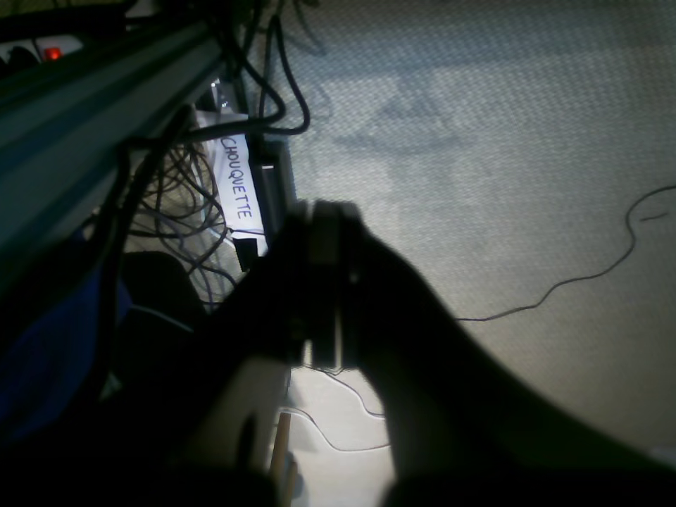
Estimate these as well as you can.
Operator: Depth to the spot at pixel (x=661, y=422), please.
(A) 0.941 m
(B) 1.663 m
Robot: A
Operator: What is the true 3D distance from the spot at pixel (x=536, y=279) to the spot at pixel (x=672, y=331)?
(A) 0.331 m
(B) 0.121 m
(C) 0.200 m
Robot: A
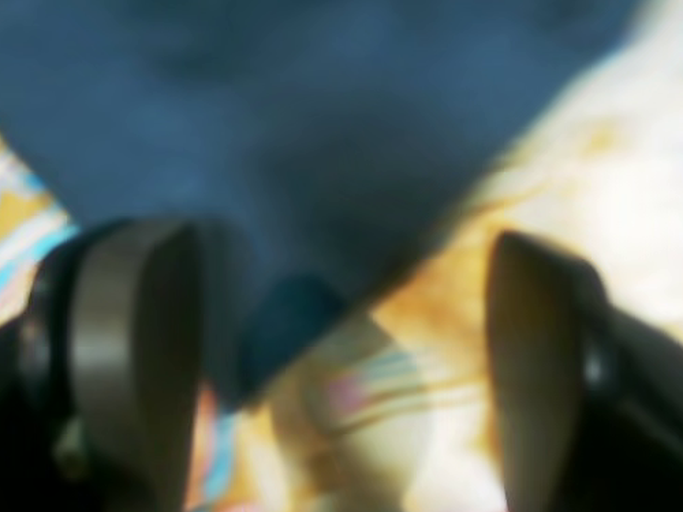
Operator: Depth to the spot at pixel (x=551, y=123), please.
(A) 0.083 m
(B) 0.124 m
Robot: B
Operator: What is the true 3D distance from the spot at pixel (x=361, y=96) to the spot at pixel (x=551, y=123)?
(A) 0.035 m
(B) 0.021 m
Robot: A
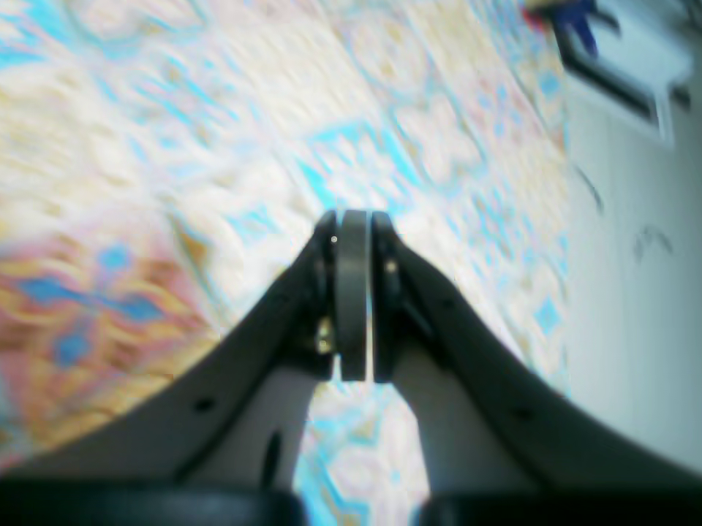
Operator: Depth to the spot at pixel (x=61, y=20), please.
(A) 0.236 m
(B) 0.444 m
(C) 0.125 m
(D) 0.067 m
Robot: A
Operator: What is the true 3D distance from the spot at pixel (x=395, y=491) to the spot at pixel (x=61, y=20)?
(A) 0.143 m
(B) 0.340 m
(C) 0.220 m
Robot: B
